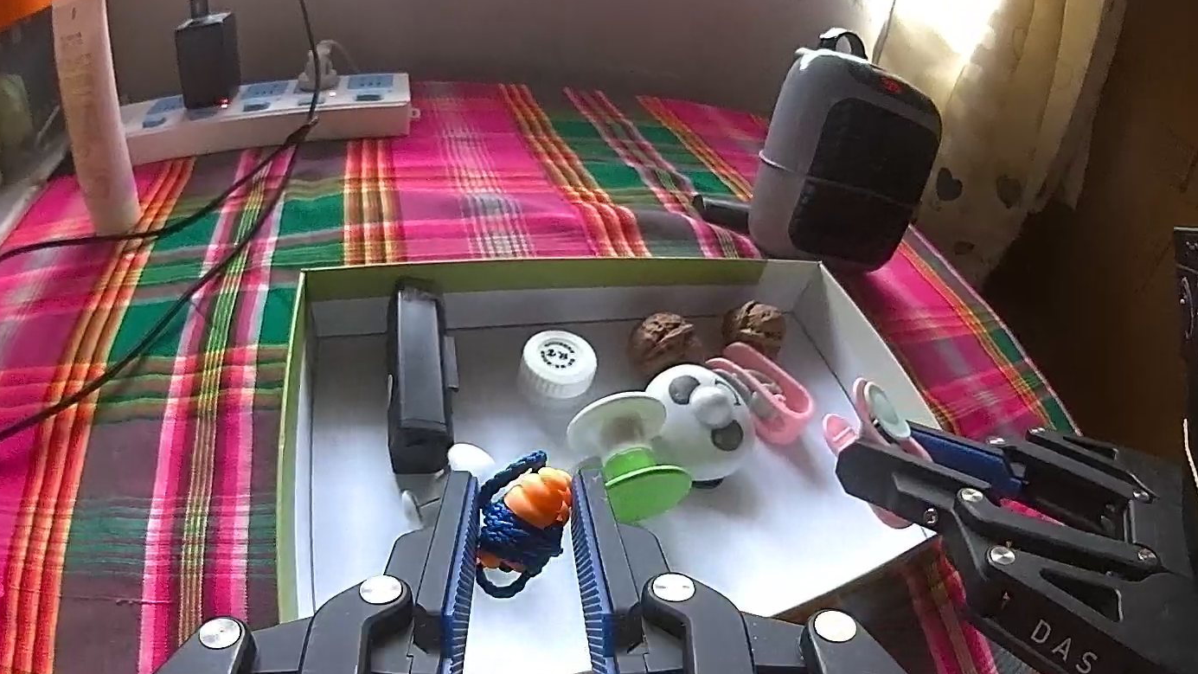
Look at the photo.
Going left to right through the image, is the white round cap located at column 558, row 364 the first of the pink clip and the white round cap located at column 558, row 364 you would count? Format: JSON

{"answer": "yes"}

If this photo were flipped left to right, would the white round cap located at column 558, row 364 appear to the right or left of the pink clip? Format: JSON

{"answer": "right"}

